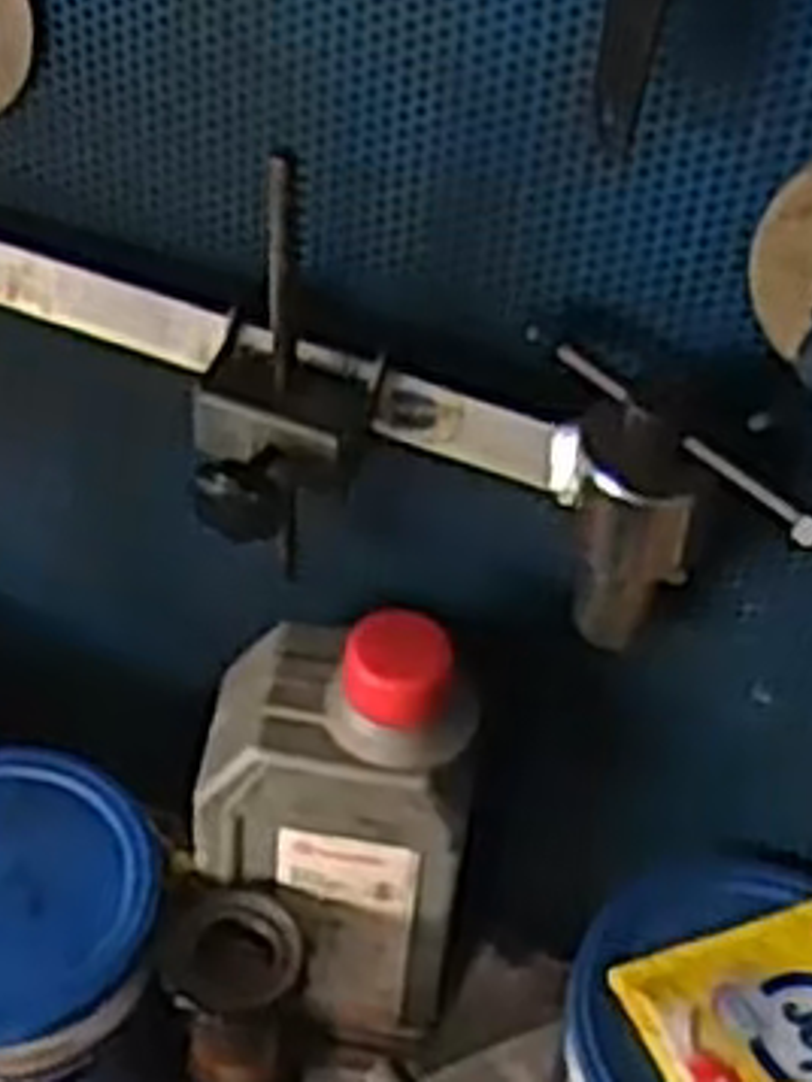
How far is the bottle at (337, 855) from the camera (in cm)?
59.5
